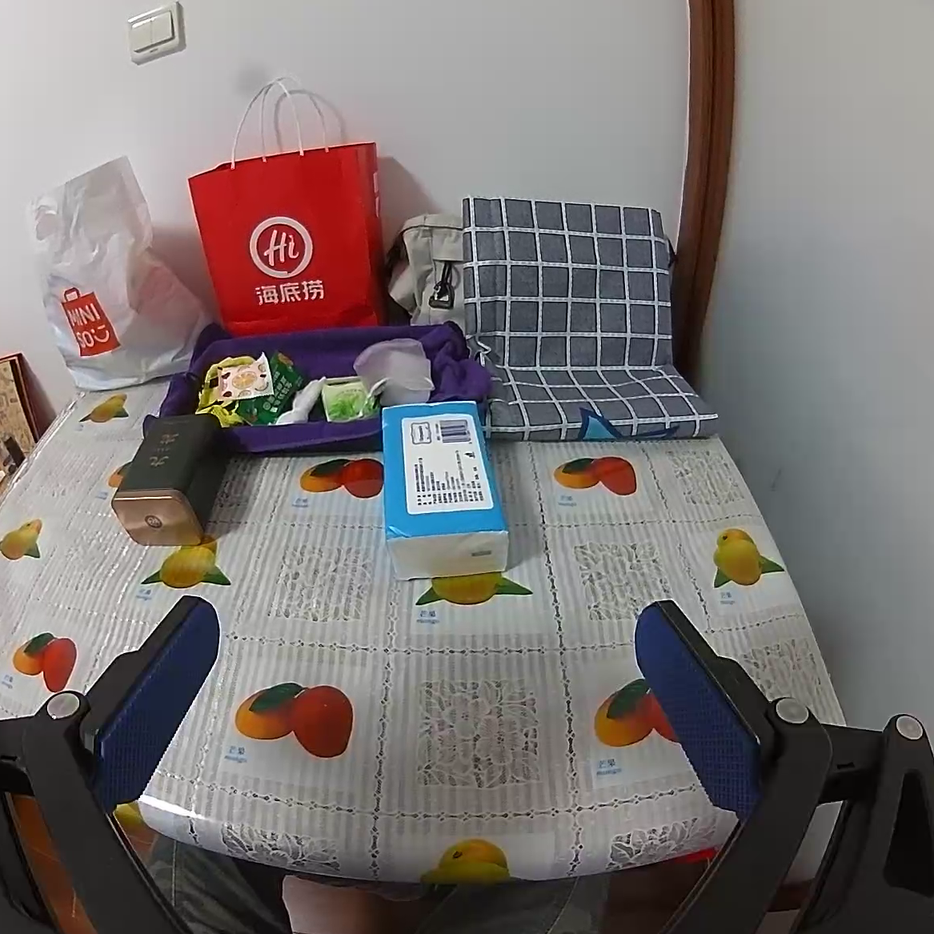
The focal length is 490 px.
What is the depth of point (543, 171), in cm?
62.0
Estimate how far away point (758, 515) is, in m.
0.410
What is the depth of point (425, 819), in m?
0.243
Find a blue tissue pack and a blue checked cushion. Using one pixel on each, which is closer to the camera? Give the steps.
Blue tissue pack: pixel (442, 507), depth: about 36.3 cm
Blue checked cushion: pixel (567, 286), depth: about 55.4 cm
Comparison: 36.3 < 55.4
Closer to the camera: blue tissue pack
